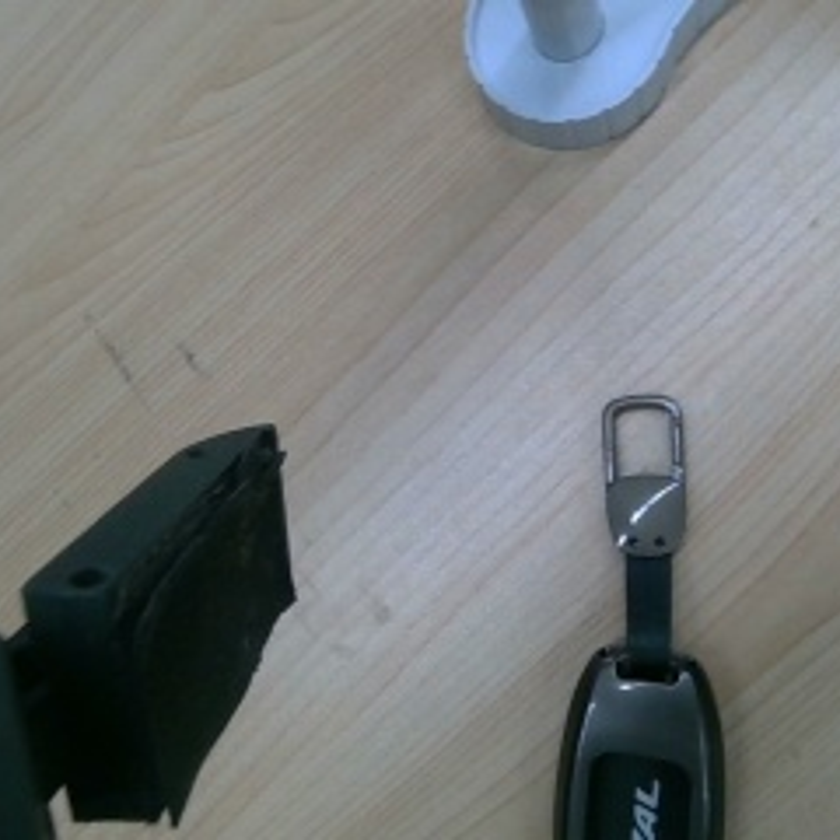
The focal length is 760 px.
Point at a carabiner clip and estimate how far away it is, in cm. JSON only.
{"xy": [642, 498], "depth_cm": 19.9}
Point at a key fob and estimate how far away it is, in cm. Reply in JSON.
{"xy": [642, 736], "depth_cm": 18.6}
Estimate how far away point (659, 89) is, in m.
0.212
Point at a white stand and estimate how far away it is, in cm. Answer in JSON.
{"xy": [575, 61], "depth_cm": 20.8}
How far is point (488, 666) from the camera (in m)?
0.212
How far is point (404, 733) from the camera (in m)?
0.216
